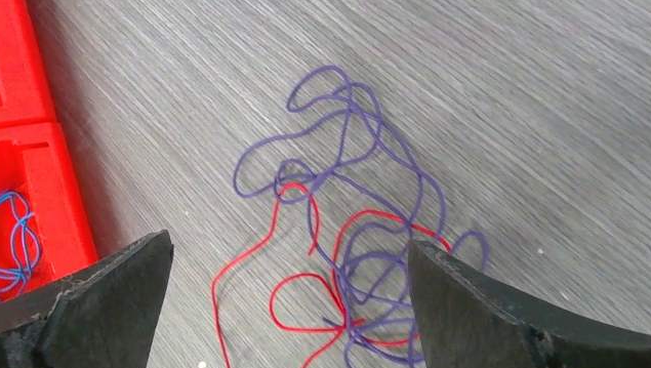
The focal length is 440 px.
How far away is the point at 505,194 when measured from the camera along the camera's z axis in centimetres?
21.4

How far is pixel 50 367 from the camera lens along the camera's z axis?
74 mm

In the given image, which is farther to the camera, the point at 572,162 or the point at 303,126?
the point at 303,126

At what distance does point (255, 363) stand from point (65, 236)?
0.144 metres

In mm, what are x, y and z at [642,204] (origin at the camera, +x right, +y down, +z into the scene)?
(133, 9, 195)

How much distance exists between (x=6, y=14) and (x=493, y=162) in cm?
33.1

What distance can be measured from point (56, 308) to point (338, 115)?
0.185 m

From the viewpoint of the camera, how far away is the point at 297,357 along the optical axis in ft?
0.814

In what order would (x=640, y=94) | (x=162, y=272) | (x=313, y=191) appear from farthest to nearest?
(x=313, y=191) → (x=640, y=94) → (x=162, y=272)

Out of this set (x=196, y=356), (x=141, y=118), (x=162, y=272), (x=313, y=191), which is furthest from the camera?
(x=141, y=118)

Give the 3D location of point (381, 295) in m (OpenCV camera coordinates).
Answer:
(0.029, 0.058, 0.232)

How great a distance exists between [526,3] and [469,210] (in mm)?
100

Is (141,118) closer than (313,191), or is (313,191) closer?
(313,191)

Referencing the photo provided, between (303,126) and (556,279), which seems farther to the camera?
(303,126)

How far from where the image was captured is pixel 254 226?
0.261m

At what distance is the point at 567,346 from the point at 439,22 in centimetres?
19.4

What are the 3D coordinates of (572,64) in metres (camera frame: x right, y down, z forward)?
(0.110, -0.053, 0.206)

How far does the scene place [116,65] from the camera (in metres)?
0.305

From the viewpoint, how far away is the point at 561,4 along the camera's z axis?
20.8 cm

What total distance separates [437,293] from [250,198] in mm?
162

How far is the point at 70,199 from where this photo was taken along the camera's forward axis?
10.86 inches

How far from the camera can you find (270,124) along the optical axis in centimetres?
26.0

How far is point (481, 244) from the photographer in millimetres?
216
